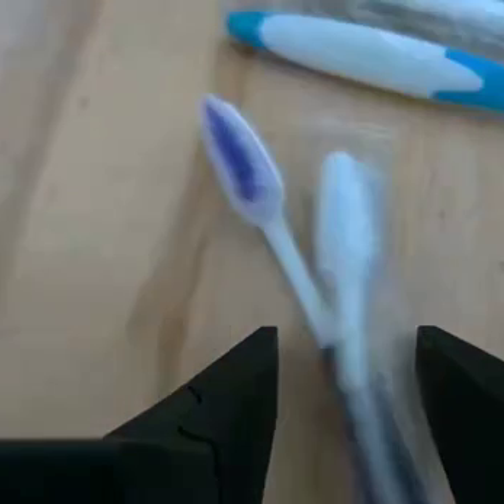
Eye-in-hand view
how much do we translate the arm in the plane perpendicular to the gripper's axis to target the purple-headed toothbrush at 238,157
Approximately 2.6cm left and 4.0cm up.

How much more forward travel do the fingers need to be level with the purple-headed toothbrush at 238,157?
2.0cm ahead.

